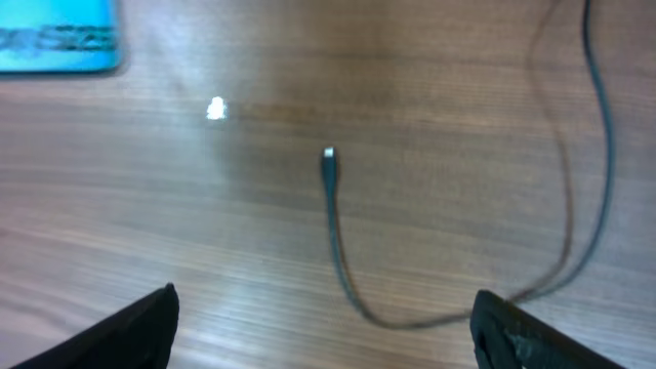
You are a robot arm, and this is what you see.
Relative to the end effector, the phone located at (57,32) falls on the left.
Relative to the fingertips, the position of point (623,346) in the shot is lower.
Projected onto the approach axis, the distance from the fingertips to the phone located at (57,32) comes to 28.2 cm.
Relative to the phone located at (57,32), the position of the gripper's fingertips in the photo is lower.
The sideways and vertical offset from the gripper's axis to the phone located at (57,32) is 26.4 cm left and 7.2 cm up.
